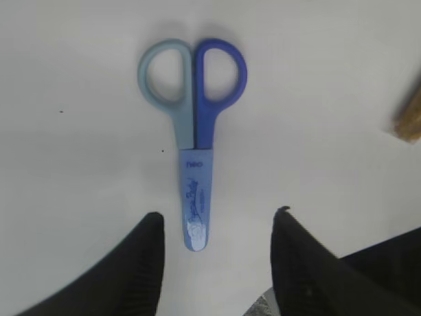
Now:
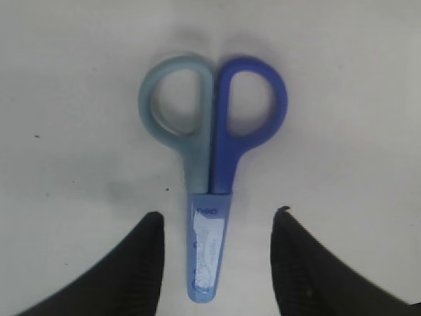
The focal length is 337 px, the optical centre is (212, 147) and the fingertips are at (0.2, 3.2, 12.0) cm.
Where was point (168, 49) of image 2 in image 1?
[155, 37]
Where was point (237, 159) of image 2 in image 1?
[215, 119]
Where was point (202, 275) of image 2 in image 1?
[196, 223]
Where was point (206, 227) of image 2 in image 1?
[195, 178]
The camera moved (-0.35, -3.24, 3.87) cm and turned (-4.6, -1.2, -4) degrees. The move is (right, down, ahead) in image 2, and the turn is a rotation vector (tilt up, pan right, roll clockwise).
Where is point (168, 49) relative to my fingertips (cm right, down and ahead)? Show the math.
Same point in image 1: (155, 37)
Lens distortion: small
Without the rotation = (155, 37) rotated by (4.6, 1.2, 4) degrees = (170, 3)
Disparity in y = 3 - 49 = -46 px
Pixels from centre = 3 - 147 = -144 px
Depth = (focal length * move down - pixels from centre * move ahead) / disparity = (337 * (-3.24) - (-144) * 3.87) / (-46) = (-1091.88 - (-557.28)) / (-46) = -534.6 / (-46) = 11.6 cm
Right of the camera = (x - centre x) * depth / focal length = (168 - 212) * 11.6 / 337 = -1.5 cm
Down from the camera = (y - centre y) * depth / focal length = (49 - 147) * 11.6 / 337 = -3.4 cm
From the fingertips = (right, down, depth) - fingertips = (-1.5, -3.4, 11.6) - (0.2, 3.2, 12.0) = (-1.7, -6.6, -0.4) cm
Between the fingers? no
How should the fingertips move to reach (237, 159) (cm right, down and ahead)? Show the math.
Same point in image 1: (215, 119)
Lens distortion: small
Without the rotation = (215, 119) rotated by (4.6, 1.2, 4) degrees = (225, 92)
Disparity in y = 92 - 159 = -67 px
Pixels from centre = 92 - 147 = -55 px
Depth = (focal length * move down - pixels from centre * move ahead) / disparity = (337 * (-3.24) - (-55) * 3.87) / (-67) = (-1091.88 - (-212.85)) / (-67) = -879.03 / (-67) = 13.1 cm
Right of the camera = (x - centre x) * depth / focal length = (237 - 212) * 13.1 / 337 = 1.0 cm
Down from the camera = (y - centre y) * depth / focal length = (159 - 147) * 13.1 / 337 = 0.5 cm
From the fingertips = (right, down, depth) - fingertips = (1.0, 0.5, 13.1) - (0.2, 3.2, 12.0) = (0.8, -2.7, 1.1) cm
Between the fingers? no
